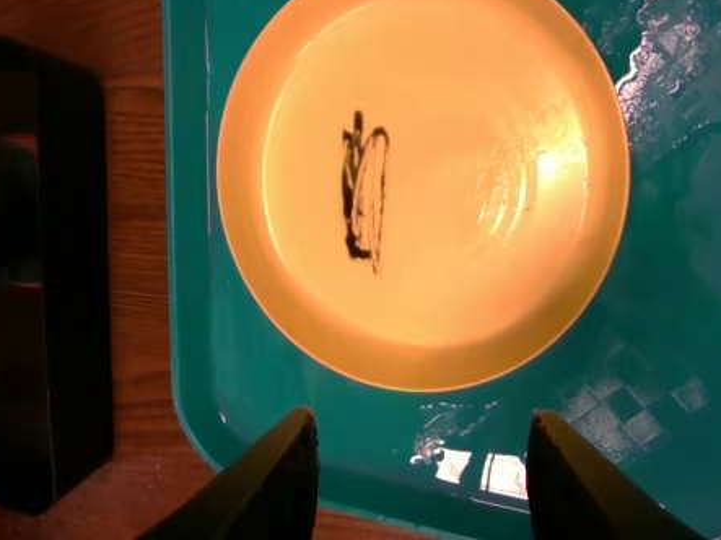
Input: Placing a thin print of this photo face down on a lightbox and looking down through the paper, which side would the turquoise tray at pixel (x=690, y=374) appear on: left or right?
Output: left
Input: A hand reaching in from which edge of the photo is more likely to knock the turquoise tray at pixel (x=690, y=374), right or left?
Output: right
